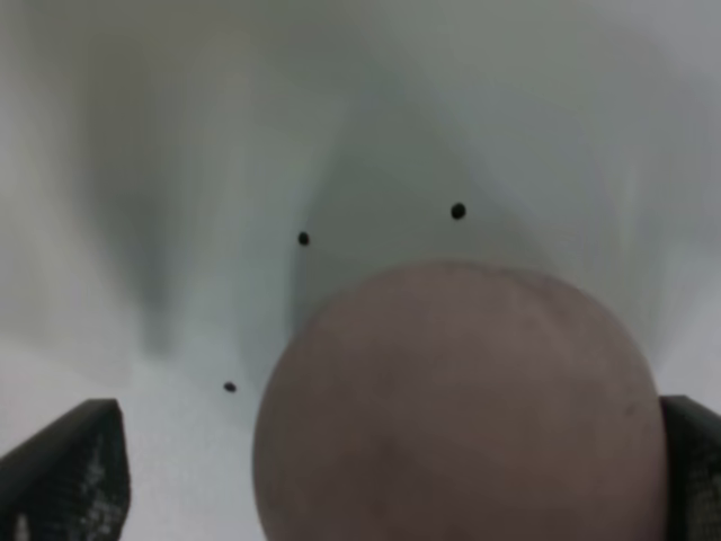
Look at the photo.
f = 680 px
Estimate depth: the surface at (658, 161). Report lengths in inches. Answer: 5.0
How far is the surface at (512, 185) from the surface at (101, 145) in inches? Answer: 3.1
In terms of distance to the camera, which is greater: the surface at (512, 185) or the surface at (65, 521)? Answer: surface at (512, 185)
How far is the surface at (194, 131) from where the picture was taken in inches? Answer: 5.1
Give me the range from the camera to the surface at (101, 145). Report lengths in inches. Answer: 5.2
